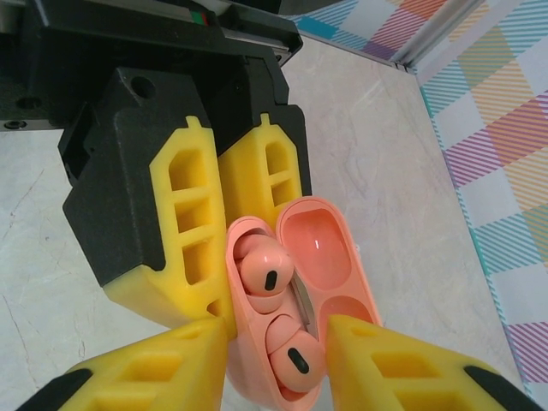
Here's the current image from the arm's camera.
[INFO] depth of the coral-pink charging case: 10 cm
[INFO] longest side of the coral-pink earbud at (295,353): 2 cm
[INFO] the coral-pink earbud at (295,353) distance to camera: 9 cm
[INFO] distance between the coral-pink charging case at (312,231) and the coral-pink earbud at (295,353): 4 cm
